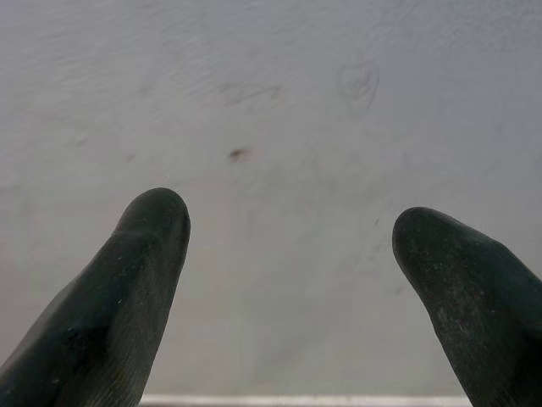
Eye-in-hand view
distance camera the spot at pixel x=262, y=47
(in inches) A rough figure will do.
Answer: 9 inches
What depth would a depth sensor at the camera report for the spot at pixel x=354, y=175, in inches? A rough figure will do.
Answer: 12 inches
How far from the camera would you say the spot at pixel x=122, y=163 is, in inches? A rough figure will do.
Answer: 12 inches
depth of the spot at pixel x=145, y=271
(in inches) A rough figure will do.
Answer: 3 inches
